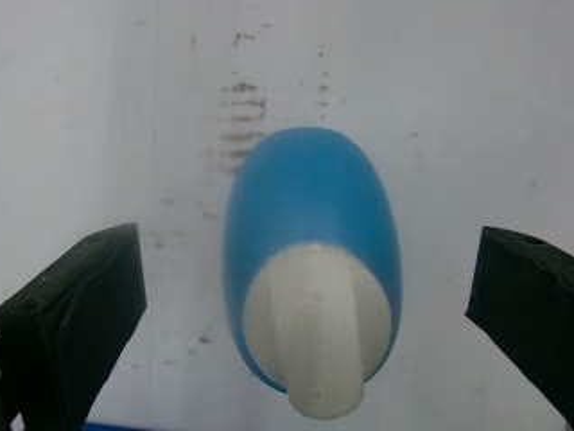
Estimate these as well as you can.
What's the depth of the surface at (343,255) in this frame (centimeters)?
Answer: 8.9 cm
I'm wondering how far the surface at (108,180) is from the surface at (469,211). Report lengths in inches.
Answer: 10.0 in
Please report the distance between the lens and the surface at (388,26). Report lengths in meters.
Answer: 0.262 m
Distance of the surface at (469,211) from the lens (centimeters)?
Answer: 27.0 cm
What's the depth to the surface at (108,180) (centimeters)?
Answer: 27.3 cm
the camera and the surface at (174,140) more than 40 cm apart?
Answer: no
